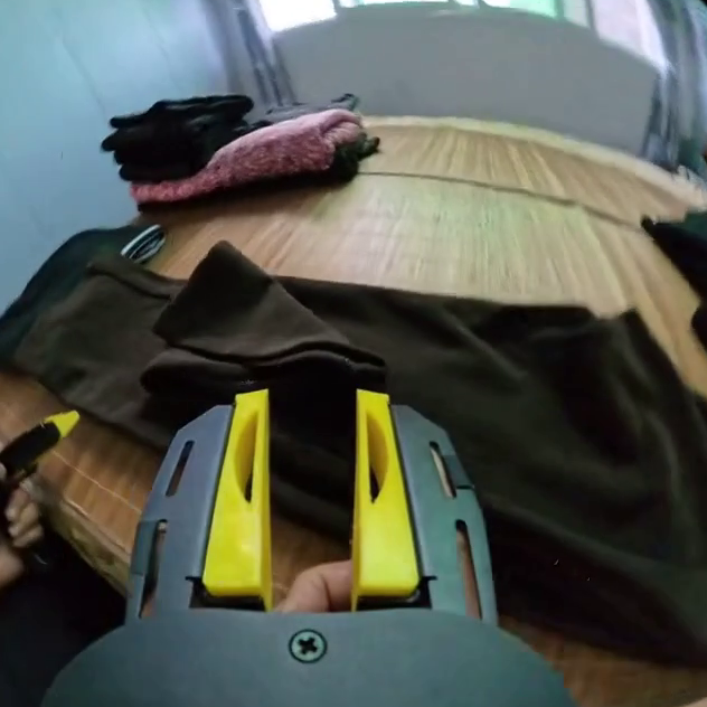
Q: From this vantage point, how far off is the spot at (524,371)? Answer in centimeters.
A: Approximately 27.2 cm
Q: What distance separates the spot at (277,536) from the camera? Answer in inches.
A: Approximately 7.7 in
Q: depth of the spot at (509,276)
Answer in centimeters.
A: Approximately 38.2 cm
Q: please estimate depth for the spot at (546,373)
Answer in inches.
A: Approximately 10.3 in
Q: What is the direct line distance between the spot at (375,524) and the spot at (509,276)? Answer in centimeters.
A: Approximately 39.9 cm
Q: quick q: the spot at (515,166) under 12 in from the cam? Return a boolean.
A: False
